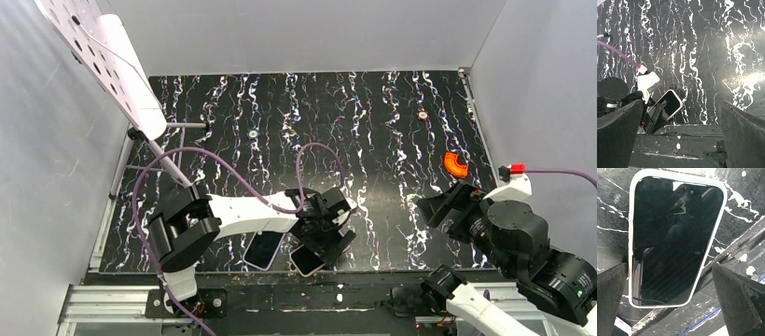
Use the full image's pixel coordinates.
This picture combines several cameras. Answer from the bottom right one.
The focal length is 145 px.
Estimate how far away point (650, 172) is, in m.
0.099
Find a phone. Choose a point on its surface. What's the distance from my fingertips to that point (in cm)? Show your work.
Where the fingertips would meet: at (669, 266), depth ≈ 14.9 cm
Phone: at (675, 238), depth ≈ 12.9 cm
Forward = object depth − fingertip depth = 12.9 − 14.9 = -2.0 cm
Right of the fingertips ≈ 0.6 cm
Down from the fingertips ≈ -2.7 cm
Distance = √(forward² + right² + down²) = √((-2.0)² + 0.6² + (-2.7)²) = 3.4 cm
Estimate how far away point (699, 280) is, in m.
0.197
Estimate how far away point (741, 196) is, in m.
0.130
